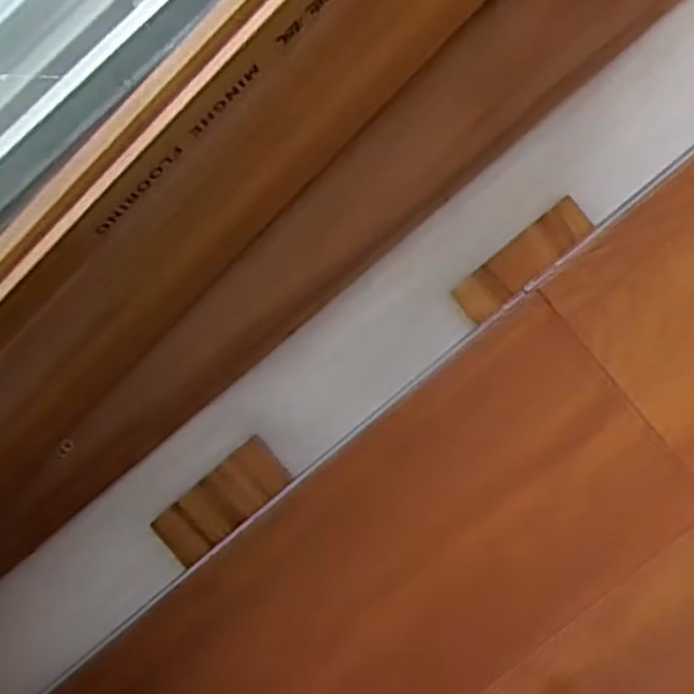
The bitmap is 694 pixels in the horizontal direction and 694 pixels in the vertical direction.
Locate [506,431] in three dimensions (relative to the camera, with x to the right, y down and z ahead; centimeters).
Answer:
(8.4, 4.5, 40.1)

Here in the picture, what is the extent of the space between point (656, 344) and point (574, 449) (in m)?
0.07

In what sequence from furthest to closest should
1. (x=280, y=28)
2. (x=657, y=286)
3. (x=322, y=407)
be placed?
1. (x=322, y=407)
2. (x=657, y=286)
3. (x=280, y=28)

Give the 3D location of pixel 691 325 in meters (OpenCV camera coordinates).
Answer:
(0.180, -0.011, 0.397)

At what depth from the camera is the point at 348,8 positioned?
0.29 m

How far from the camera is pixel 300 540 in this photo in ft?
1.38

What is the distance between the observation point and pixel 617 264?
39.7 centimetres

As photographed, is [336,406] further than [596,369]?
Yes

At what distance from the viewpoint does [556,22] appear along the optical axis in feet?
1.30

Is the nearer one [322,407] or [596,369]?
[596,369]

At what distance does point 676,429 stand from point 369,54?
248 millimetres

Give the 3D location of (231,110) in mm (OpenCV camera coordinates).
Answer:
(-44, -90, 291)

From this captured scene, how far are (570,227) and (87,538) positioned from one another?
33.1 cm

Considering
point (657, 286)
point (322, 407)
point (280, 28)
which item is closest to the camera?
point (280, 28)

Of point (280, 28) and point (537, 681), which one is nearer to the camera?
point (280, 28)

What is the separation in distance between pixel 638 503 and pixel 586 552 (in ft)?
0.12

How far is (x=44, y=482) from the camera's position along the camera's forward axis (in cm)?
43.6

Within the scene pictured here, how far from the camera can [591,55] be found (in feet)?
1.32

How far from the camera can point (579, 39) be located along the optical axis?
400 mm

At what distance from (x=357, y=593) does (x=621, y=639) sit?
5.70 inches

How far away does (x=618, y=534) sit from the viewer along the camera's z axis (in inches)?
15.88

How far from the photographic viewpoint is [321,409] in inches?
17.59

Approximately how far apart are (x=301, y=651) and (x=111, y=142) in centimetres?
30.0
